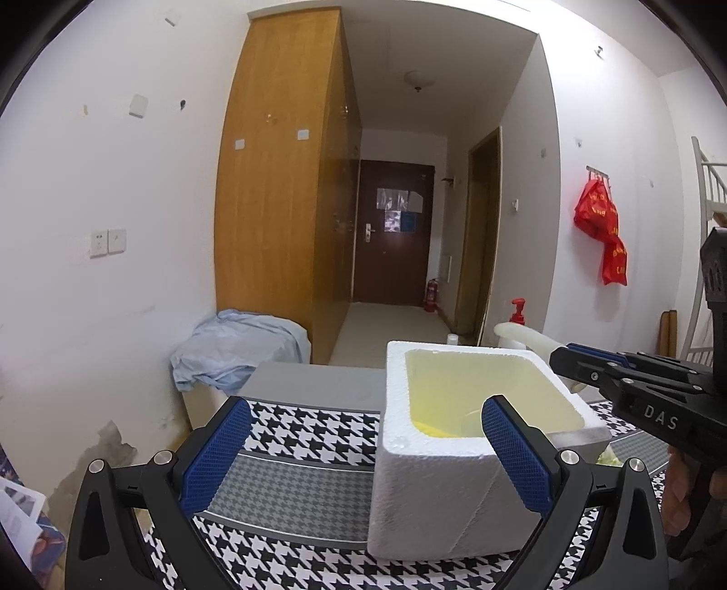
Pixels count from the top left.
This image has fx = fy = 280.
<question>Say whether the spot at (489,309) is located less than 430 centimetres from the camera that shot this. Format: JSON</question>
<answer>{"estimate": true}</answer>
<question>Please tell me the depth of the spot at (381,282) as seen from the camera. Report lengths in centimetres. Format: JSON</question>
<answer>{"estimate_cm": 397.2}</answer>
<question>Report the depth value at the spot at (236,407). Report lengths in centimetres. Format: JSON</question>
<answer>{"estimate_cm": 9.5}</answer>
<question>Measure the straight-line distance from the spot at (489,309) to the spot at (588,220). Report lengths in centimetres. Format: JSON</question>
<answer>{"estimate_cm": 117.1}</answer>
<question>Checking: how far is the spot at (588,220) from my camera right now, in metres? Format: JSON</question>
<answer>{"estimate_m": 1.057}</answer>
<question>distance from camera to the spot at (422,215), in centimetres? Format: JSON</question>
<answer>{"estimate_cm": 368.4}</answer>
